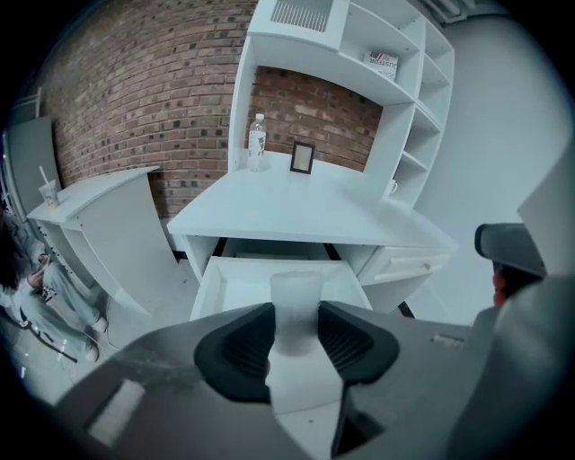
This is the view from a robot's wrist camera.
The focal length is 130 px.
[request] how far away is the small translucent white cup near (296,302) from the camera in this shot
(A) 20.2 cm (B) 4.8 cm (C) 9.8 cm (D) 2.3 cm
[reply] C
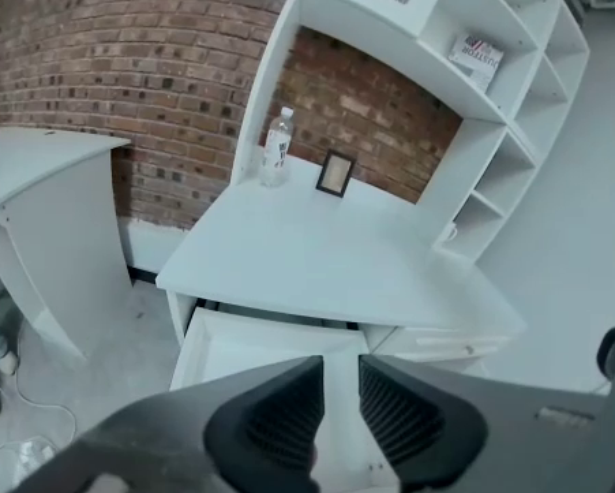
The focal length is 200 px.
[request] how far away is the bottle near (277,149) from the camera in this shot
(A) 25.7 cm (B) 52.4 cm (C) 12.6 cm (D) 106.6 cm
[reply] B
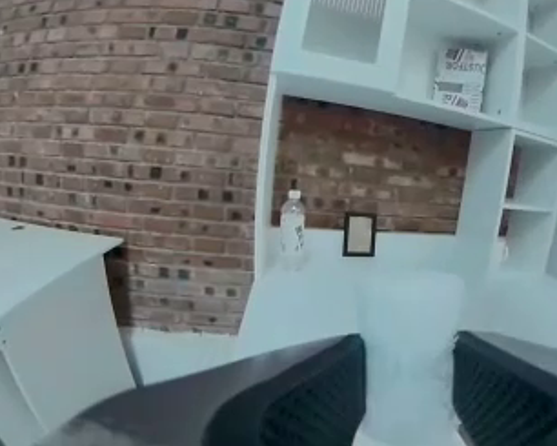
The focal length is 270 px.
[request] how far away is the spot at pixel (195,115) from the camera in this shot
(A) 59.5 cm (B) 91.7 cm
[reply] B
